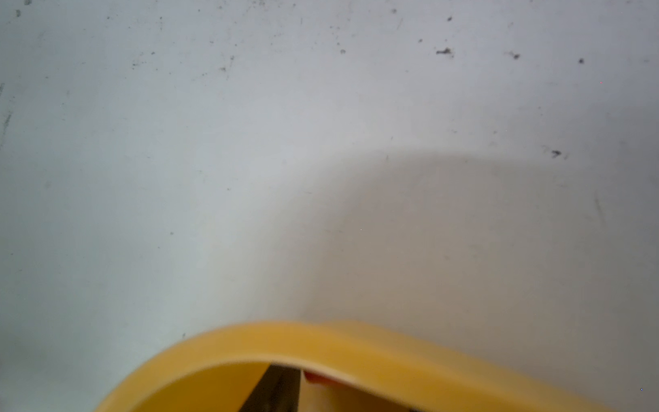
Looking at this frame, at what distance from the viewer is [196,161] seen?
0.448 feet

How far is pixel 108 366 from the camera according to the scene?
0.132 meters

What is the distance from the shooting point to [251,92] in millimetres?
134

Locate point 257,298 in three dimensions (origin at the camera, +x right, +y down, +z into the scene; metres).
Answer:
(-0.030, 0.036, 0.117)

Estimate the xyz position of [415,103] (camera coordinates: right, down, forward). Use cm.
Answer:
(3.6, -4.0, 11.2)

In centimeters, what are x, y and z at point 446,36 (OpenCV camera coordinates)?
(5.0, -6.7, 11.3)

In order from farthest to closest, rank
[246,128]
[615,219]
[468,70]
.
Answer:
[246,128] → [468,70] → [615,219]

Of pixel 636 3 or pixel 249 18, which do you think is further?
pixel 249 18

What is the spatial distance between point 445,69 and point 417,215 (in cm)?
5.8

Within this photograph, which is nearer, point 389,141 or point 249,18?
point 389,141

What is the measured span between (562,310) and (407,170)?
0.227 ft

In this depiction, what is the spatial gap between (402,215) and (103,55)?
19.1 centimetres

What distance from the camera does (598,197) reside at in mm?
89

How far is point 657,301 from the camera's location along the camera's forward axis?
0.080 m

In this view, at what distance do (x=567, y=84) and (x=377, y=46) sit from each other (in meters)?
0.076

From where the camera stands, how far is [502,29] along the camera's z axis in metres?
0.107

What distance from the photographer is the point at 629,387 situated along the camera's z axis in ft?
0.259

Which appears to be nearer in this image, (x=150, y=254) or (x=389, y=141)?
(x=389, y=141)

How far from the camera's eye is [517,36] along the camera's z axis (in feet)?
0.343

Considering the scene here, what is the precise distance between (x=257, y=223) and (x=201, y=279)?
3.5cm

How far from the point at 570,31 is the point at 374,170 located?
0.090 metres

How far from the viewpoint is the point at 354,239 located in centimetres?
11.0

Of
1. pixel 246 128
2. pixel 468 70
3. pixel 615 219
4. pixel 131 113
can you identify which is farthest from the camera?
pixel 131 113
